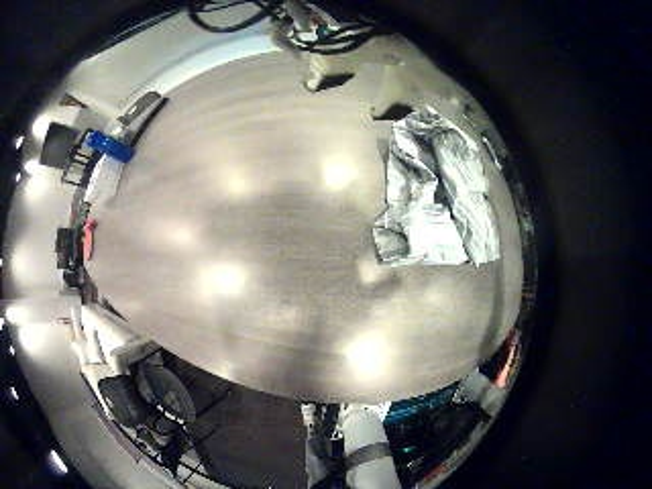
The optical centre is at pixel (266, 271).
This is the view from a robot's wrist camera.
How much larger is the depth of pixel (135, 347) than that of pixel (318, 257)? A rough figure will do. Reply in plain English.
That's about 74 cm.
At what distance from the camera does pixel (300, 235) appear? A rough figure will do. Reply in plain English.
Estimated at 21 cm.
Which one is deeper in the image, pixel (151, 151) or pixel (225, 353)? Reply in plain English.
The more distant is pixel (151, 151).
